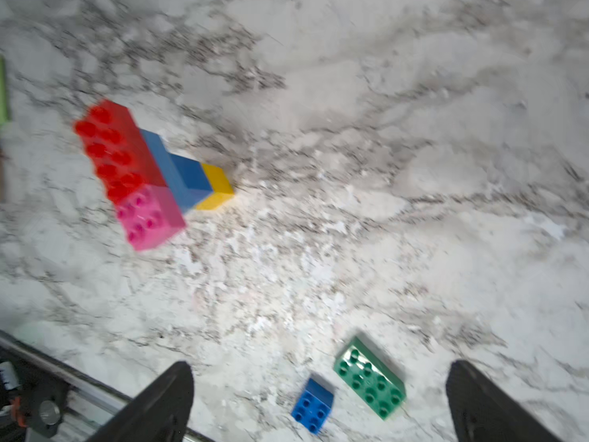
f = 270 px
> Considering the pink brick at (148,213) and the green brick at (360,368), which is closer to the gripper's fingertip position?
pink brick
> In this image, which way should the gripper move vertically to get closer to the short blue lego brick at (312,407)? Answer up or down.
down
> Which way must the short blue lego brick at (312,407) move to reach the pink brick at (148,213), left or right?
left
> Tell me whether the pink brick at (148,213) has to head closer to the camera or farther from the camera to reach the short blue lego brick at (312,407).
farther
